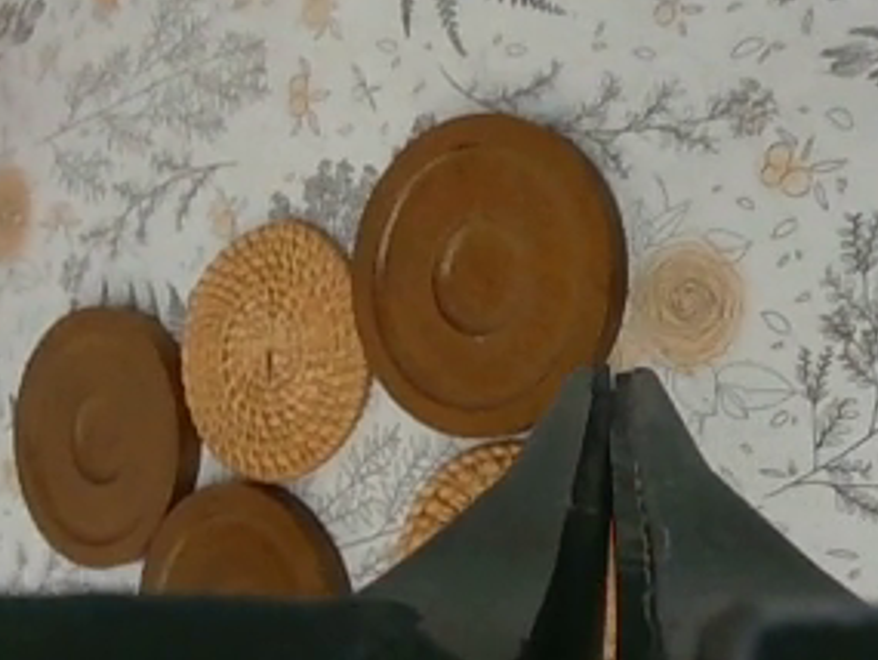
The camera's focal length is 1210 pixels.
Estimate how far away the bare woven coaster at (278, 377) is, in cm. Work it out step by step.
Physical span ≈ 9.5 cm
Edge pixels: (247, 235), (296, 477)
Span in pixels = √((296 - 247)² + (477 - 235)²) = 247 px
Distance = focal length · physical span / span in pixels = 1210 · 9.5 / 247 = 46.5 cm
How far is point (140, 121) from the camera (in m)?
0.518
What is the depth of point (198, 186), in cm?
49.6
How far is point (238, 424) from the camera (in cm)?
46.5
